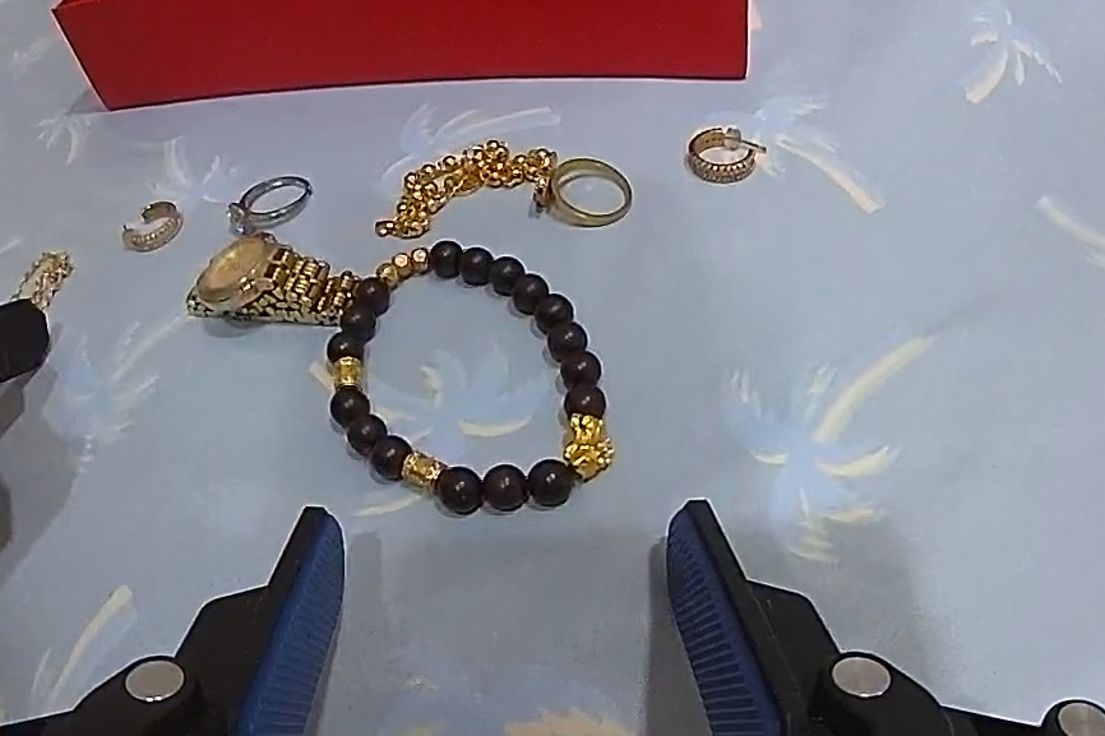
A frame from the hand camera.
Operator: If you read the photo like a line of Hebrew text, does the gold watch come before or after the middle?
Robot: after
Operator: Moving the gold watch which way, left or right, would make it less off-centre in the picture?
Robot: right
